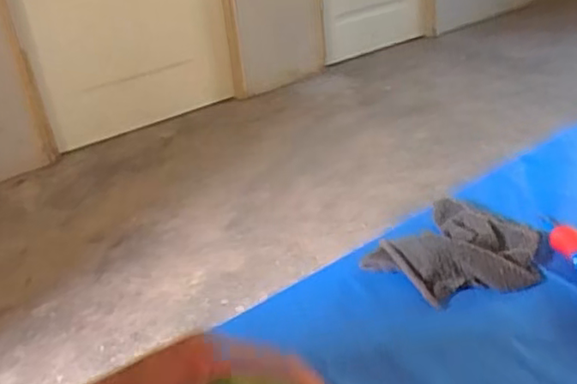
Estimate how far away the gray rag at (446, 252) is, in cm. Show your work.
Endpoints: (360, 265), (550, 254)
True size ≈ 17.4 cm
Size in the image = √((550 − 360)² + (265 − 254)²) = 190 px
Focal length ≈ 630 px
Depth = focal length × true size / size in the image = 630 × 17.4 / 190 = 57.7 cm
